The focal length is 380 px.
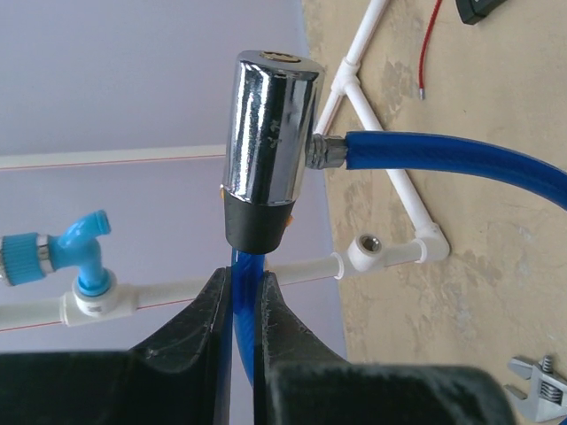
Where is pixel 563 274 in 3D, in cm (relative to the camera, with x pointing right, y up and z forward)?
(28.2, -6.2, 39.1)

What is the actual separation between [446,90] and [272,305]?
0.50 meters

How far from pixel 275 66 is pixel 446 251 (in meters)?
0.49

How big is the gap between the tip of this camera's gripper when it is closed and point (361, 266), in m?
0.33

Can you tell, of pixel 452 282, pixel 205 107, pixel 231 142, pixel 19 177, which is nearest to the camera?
pixel 231 142

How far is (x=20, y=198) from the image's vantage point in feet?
2.17

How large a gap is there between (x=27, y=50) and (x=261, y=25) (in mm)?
490

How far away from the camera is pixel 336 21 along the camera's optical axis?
76.0 centimetres

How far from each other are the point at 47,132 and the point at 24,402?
80.3cm

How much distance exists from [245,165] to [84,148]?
721 mm

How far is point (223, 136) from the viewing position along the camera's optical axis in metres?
0.82

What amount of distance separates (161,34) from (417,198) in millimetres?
621

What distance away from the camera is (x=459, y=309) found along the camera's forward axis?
523mm

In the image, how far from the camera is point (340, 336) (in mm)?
852

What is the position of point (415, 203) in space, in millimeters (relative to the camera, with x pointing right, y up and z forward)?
(191, 13, 558)

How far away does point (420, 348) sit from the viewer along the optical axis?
1.981 ft

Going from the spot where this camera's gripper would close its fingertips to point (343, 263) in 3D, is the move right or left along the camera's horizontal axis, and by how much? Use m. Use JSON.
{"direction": "right", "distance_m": 0.085}

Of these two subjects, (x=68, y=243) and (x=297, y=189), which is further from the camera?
(x=68, y=243)

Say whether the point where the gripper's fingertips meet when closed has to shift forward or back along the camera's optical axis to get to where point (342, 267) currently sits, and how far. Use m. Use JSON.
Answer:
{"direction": "forward", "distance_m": 0.310}

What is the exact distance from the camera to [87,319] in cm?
34.9

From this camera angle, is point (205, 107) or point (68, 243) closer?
point (68, 243)

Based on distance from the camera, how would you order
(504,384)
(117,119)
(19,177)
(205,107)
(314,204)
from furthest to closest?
(314,204) → (205,107) → (117,119) → (19,177) → (504,384)

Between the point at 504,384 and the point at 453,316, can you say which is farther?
the point at 453,316

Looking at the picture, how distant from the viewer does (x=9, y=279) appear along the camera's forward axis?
0.26 m

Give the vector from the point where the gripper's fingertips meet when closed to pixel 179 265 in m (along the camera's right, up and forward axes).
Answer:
(-0.195, -0.080, 0.608)

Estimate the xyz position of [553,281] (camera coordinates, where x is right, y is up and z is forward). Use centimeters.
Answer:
(27.9, -7.1, 40.2)

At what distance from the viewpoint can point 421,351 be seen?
0.60 metres
